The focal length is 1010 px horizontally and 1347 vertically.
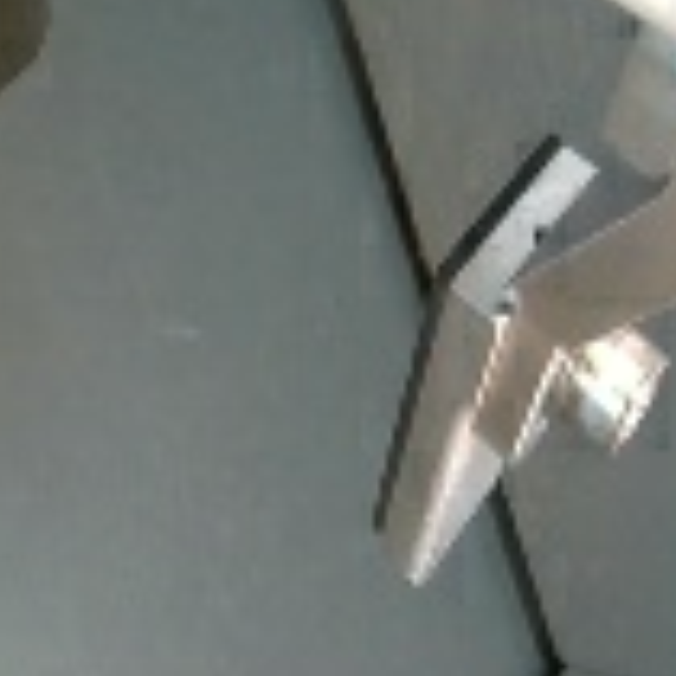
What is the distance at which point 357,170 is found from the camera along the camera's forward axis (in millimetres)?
335

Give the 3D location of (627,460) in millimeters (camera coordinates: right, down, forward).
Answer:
(98, 33, 372)

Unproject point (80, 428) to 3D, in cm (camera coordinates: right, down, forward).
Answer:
(-6.7, 1.7, 25.6)

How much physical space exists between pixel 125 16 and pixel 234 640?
137mm

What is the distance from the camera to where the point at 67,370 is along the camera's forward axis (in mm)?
254

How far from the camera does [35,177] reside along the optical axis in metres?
0.25

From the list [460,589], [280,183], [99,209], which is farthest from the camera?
[460,589]

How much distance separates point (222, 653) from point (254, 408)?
55mm

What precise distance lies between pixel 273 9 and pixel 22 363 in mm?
118

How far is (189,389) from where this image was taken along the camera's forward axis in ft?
0.93

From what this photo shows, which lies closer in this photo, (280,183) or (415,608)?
(280,183)

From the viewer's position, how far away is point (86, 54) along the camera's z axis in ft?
0.86

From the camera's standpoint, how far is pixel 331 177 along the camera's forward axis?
326 mm

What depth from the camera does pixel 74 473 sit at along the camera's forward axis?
0.25 metres

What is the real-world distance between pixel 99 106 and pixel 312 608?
0.13 m

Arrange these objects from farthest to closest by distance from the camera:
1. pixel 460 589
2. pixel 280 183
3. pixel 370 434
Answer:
pixel 460 589
pixel 370 434
pixel 280 183

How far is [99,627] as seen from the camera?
259 mm

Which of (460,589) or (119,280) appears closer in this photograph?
(119,280)

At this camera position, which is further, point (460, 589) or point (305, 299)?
point (460, 589)

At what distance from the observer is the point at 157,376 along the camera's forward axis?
275mm

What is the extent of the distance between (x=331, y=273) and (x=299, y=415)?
3.6 cm

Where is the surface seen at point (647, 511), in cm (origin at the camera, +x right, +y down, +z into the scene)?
(10.6, 4.7, 37.8)

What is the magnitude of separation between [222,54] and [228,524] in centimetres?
10.2
